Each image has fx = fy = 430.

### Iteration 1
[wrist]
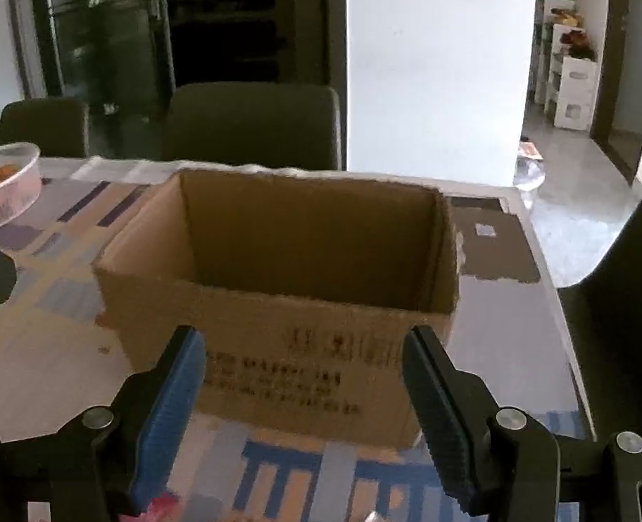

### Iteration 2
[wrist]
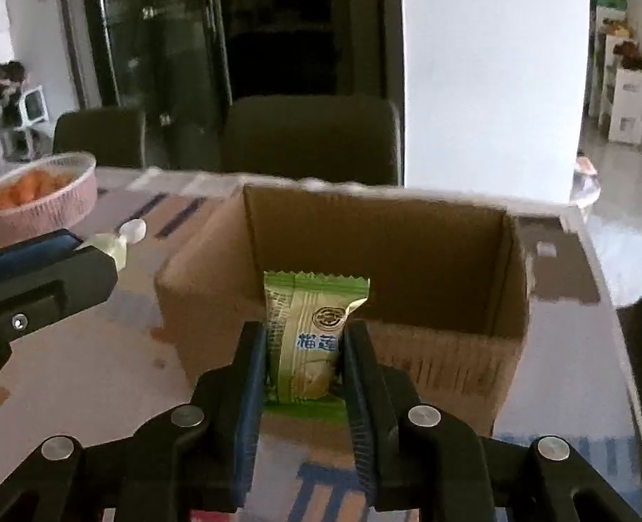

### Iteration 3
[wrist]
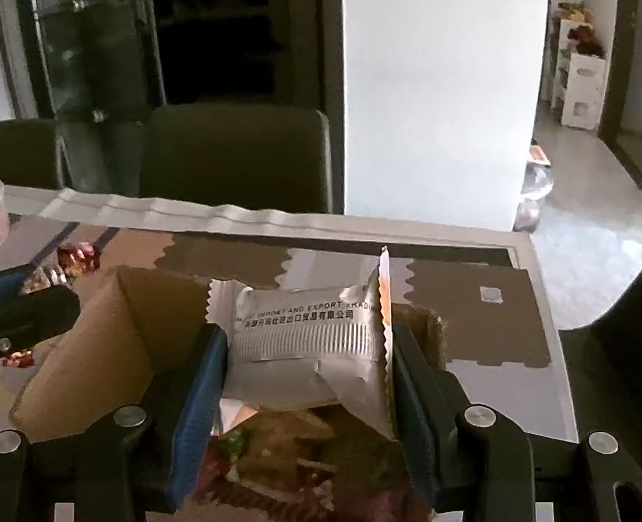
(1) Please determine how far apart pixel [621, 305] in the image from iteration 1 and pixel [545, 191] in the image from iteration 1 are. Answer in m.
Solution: 1.807 m
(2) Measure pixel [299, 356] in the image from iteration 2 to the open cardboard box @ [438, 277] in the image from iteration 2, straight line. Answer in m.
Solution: Around 0.276 m, point to point.
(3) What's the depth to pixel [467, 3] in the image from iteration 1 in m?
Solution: Approximately 1.112 m.
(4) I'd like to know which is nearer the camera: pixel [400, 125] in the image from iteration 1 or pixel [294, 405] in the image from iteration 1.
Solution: Pixel [294, 405] in the image from iteration 1 is in front.
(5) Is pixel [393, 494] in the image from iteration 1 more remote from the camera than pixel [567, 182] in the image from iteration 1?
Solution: No
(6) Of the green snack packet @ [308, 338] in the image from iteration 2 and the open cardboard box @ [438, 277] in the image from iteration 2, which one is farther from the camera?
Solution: The more distant is the open cardboard box.
